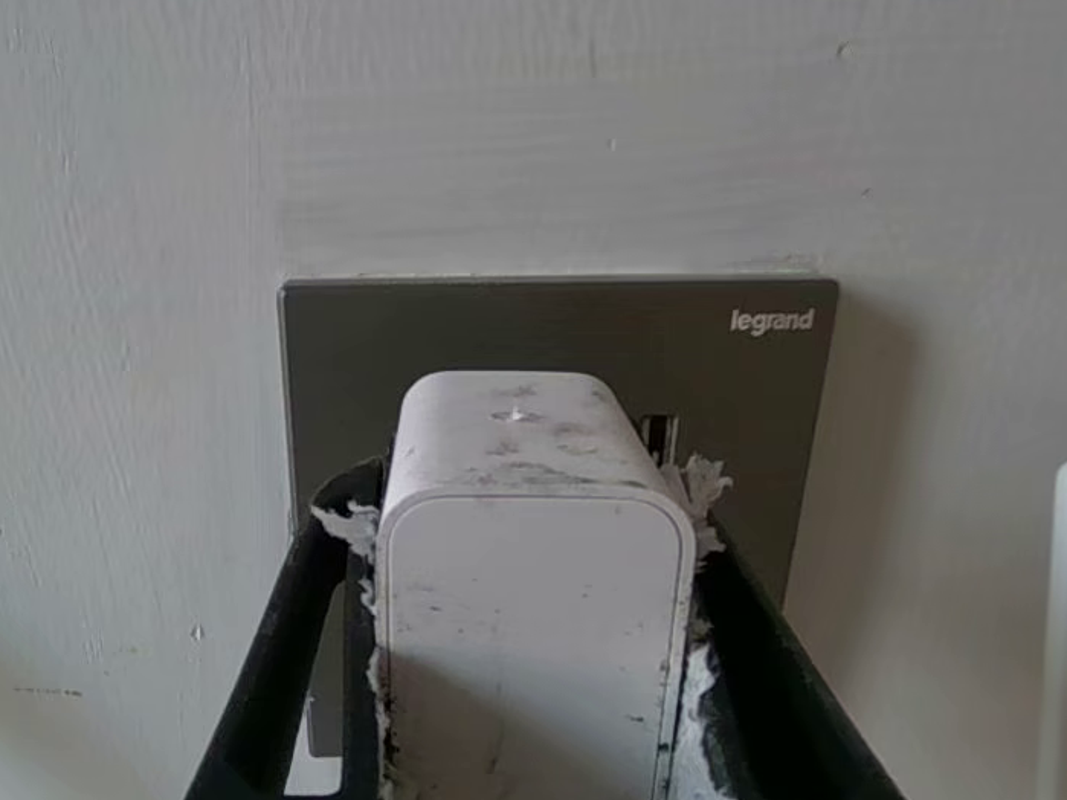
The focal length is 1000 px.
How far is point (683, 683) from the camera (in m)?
0.10
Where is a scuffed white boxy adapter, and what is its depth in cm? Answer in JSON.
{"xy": [533, 550], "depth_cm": 10.0}
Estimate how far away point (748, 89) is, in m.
0.16
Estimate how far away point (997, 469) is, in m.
0.19
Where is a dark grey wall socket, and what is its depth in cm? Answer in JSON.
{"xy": [702, 348], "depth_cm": 17.2}
